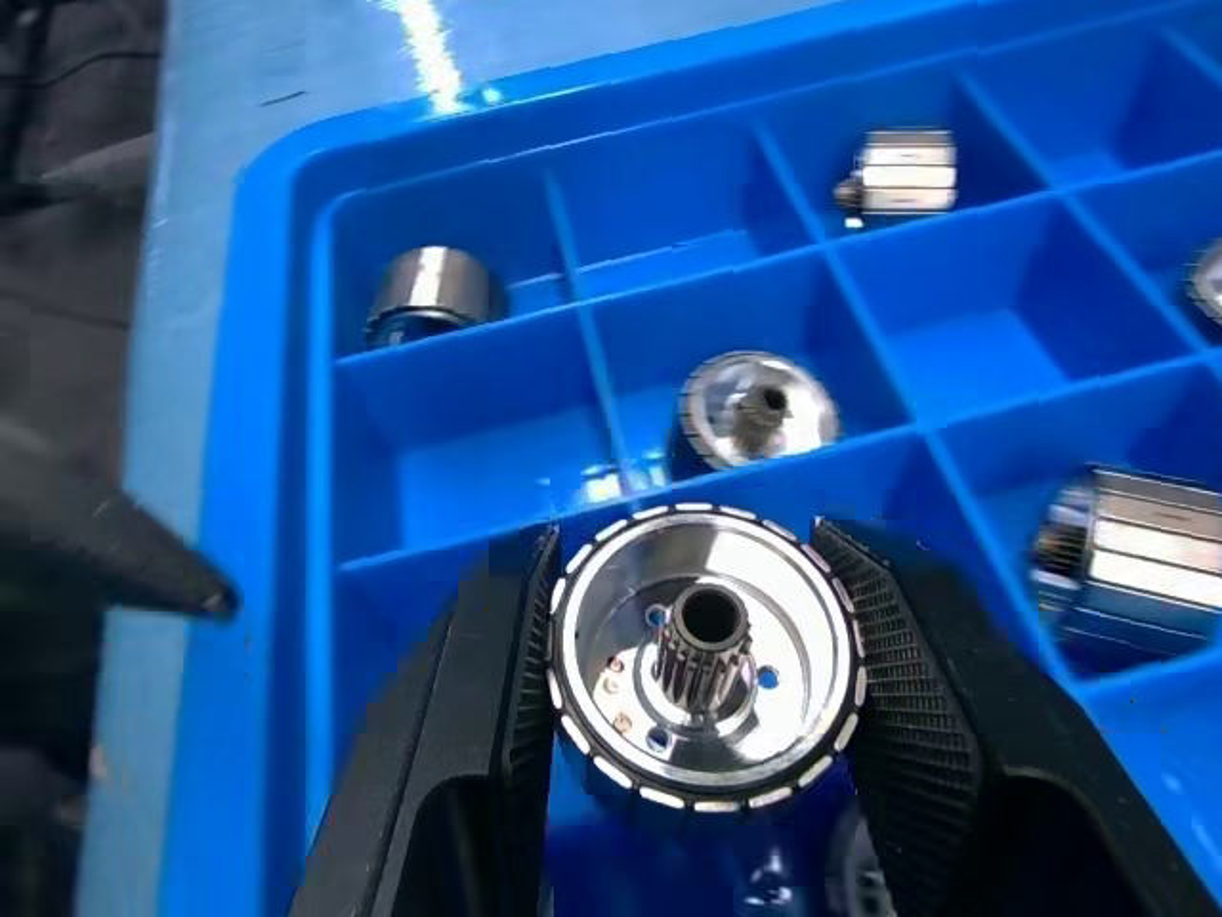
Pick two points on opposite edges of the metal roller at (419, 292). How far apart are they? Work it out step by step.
Real size ≈ 2.7 cm
Endpoints: (375, 304), (492, 275)
Size in the image = √((492 - 375)² + (304 - 275)²) = 121 px
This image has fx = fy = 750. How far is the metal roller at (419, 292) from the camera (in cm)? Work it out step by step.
Distance = focal length × real size / size in the image = 750 × 2.7 / 121 = 16.7 cm
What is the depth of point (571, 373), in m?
0.17
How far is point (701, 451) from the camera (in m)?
0.15
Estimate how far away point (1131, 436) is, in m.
0.15
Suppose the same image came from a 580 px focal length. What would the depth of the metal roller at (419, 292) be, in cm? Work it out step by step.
Distance = focal length × real size / size in the image = 580 × 2.7 / 121 = 12.9 cm
